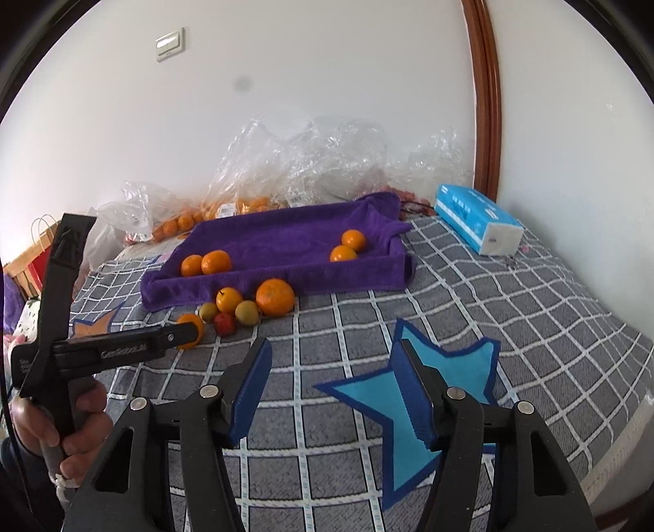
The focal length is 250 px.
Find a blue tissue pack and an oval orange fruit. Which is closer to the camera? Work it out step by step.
Blue tissue pack: at (491, 231), depth ~ 29.8 cm
Oval orange fruit: at (276, 296), depth ~ 25.6 cm
Comparison: 25.6 < 29.8
Closer: oval orange fruit
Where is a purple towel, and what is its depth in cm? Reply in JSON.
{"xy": [287, 244], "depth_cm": 39.3}
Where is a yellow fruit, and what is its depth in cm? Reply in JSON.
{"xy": [246, 313], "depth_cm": 24.8}
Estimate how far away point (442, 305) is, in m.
0.24
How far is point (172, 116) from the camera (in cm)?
44.7
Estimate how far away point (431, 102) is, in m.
0.48
